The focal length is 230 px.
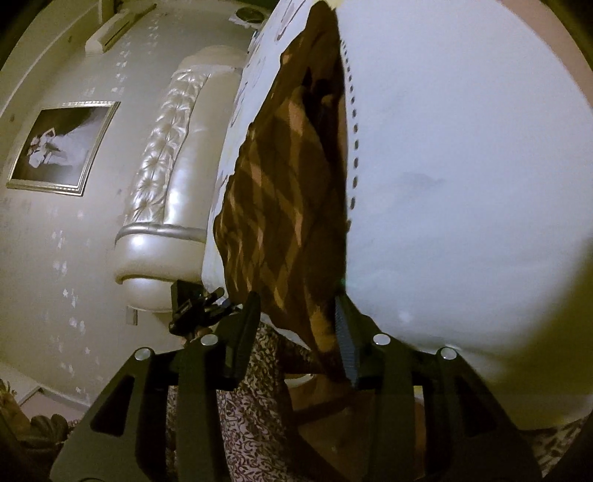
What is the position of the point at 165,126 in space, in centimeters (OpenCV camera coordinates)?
(-84.0, -72.9, 116.3)

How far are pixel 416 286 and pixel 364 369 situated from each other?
1.36 inches

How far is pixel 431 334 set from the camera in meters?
0.066

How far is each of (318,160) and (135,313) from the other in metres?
1.598

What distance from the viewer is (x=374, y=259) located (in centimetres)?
9.7

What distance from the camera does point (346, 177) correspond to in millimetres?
123

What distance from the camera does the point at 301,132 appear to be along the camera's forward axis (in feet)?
0.425

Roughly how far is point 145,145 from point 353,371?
161.0 centimetres

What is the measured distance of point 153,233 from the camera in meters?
1.013

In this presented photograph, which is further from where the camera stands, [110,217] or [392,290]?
[110,217]

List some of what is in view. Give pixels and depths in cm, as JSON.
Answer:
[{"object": "padded pearl headboard", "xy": [163, 193], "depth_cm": 107.9}, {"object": "patterned rug", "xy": [252, 426], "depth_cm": 27.8}]

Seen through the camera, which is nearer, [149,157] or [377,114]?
[377,114]

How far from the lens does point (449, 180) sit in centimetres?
6.4

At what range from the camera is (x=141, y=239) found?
994 millimetres

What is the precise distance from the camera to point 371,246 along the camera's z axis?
100mm

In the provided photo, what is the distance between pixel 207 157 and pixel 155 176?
1.075ft

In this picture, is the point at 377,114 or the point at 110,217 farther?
the point at 110,217

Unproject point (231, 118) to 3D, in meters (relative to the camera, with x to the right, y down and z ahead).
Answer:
(-0.389, -0.722, 1.183)
